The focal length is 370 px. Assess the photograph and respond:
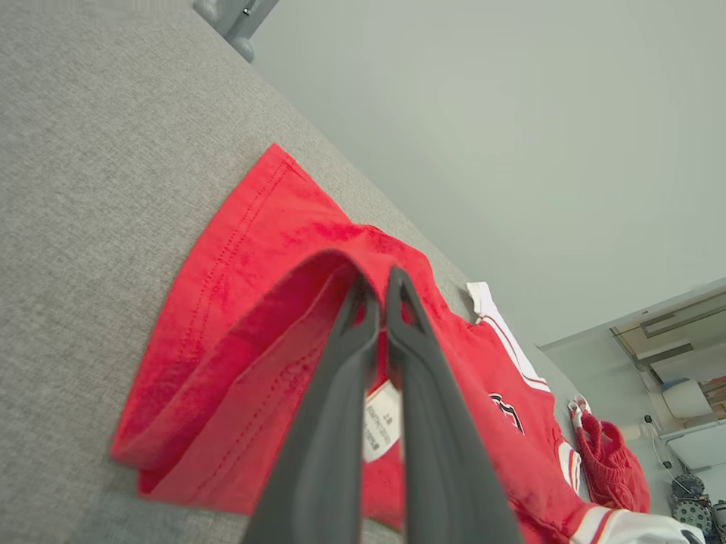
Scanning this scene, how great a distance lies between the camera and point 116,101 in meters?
0.17

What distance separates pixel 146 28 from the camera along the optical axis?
0.717 feet

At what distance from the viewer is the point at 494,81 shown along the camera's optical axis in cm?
54.9

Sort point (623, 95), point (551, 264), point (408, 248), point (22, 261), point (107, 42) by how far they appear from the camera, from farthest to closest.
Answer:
point (551, 264) > point (623, 95) > point (408, 248) > point (107, 42) > point (22, 261)

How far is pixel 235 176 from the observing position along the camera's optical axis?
20.9 cm

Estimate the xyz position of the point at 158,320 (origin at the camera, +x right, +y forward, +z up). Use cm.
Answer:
(-7.7, 14.0, -1.9)

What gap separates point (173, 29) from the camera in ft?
0.78

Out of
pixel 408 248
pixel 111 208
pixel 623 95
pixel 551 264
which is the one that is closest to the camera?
pixel 111 208

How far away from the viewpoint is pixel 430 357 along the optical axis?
74 mm

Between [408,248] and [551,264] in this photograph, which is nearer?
[408,248]

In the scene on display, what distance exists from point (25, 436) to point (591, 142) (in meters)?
0.72

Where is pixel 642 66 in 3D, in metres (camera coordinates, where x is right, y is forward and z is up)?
(0.407, 0.509, 0.301)

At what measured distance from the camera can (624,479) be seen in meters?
0.39

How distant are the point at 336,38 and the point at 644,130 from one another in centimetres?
50.5

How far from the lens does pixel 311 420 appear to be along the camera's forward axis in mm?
61

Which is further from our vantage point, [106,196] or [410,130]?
[410,130]

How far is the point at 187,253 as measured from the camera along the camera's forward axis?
0.536 feet

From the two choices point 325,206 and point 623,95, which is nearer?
point 325,206

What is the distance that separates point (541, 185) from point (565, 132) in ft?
0.32

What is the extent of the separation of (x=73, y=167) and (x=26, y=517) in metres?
0.12

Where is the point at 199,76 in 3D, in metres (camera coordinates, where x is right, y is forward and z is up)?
(-0.105, 0.233, 0.126)

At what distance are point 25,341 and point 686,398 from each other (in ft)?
18.05

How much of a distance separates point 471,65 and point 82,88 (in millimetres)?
526
